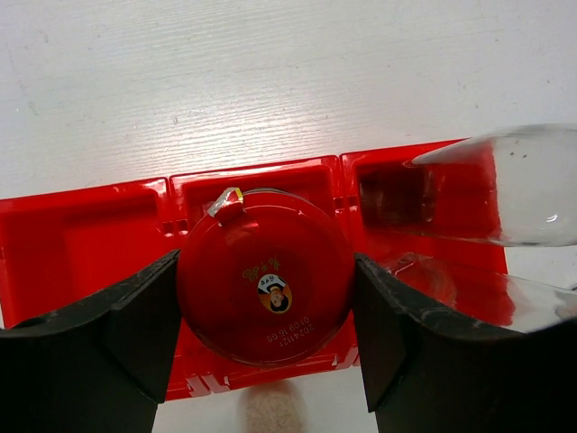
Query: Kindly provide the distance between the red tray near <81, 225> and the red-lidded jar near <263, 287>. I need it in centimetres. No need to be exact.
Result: 24
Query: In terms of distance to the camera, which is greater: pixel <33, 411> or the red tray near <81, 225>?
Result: red tray near <81, 225>
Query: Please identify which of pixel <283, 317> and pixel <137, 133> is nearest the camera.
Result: pixel <283, 317>
